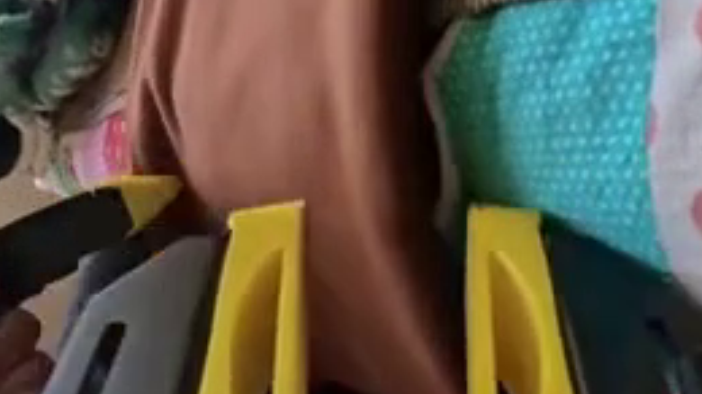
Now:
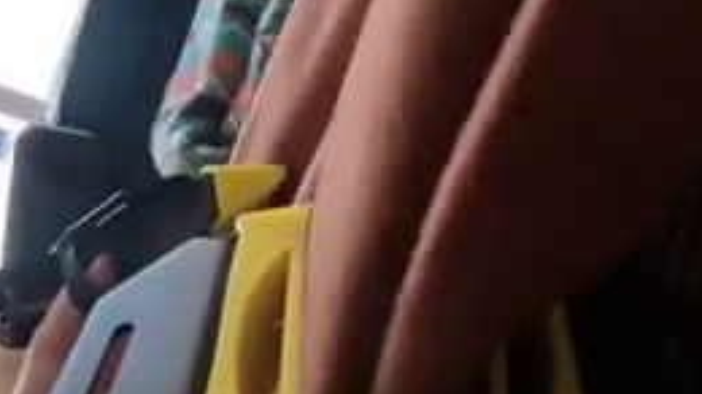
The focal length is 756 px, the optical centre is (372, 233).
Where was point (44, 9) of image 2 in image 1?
out of view
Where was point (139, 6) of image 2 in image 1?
out of view
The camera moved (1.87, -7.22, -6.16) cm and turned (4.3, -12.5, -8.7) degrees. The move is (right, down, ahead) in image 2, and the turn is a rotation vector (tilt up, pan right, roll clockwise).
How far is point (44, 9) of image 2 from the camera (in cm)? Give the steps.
In image 1: out of view, so can't triangulate
Depth ≈ 155.5 cm
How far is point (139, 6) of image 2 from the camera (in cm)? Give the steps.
In image 1: out of view, so can't triangulate
Depth ≈ 78.1 cm
